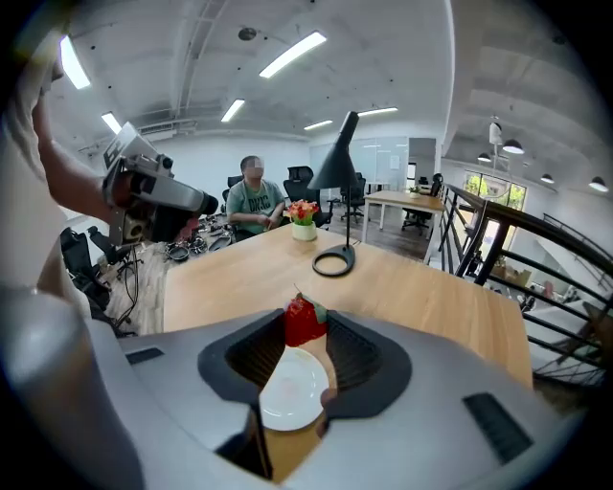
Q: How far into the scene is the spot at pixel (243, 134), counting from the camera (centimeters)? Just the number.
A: 430.8
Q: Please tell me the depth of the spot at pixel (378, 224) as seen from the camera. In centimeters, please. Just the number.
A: 290.3
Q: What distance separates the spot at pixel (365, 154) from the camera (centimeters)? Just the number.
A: 451.9
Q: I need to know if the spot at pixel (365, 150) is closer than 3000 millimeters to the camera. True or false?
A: False.
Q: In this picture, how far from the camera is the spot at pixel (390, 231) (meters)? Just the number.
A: 2.566
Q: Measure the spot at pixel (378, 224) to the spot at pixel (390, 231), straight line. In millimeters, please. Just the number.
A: 383
